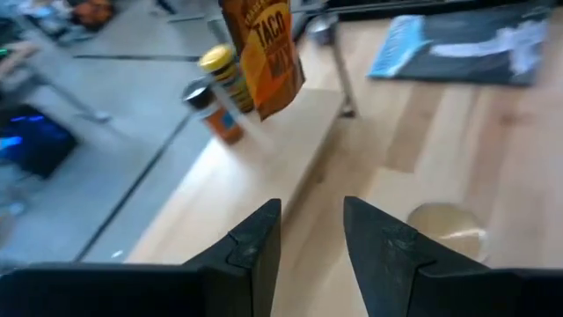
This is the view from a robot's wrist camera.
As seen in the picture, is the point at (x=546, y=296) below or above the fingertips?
Below.

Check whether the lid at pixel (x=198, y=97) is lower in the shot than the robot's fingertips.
No.

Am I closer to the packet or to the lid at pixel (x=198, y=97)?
The packet.

